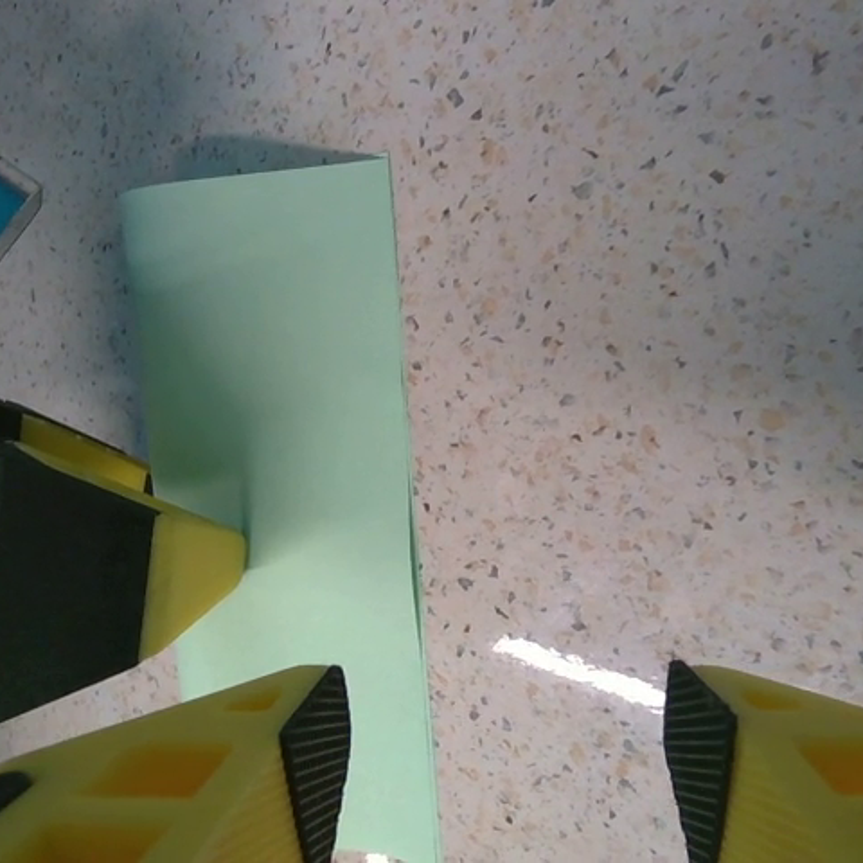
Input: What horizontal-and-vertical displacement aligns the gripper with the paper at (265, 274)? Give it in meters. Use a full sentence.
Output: Pointing the fingers straight at the paper calls for a shift of 0.069 meters to the left and 0.025 meters up.
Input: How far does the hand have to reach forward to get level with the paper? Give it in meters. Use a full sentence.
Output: For the fingertips to be even with the paper, the arm must advance 0.134 meters.
